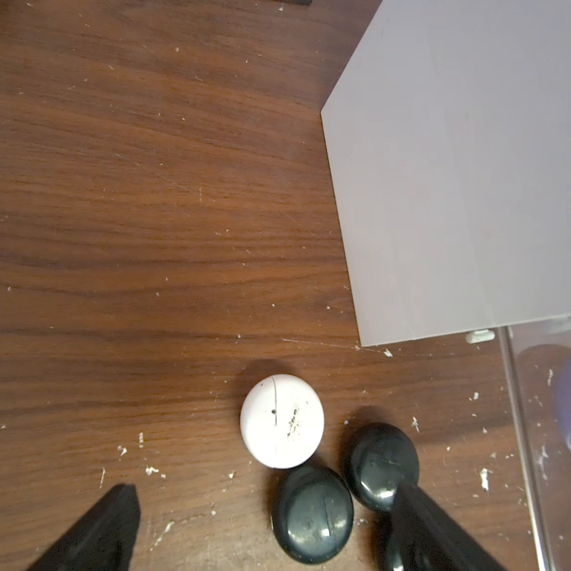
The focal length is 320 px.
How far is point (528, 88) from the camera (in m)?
0.108
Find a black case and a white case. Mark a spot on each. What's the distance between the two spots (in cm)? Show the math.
Black case: pixel (314, 514), depth ~ 17.4 cm
White case: pixel (282, 428), depth ~ 17.8 cm
Gap in the image plane ~ 4.6 cm
Depth gap = 17.8 - 17.4 = 0.4 cm
Total distance = sqrt(gap in the image plane**2 + depth gap**2) = sqrt(4.6**2 + 0.4**2) = 4.6 cm
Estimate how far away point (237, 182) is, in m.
0.215
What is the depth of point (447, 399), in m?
0.235
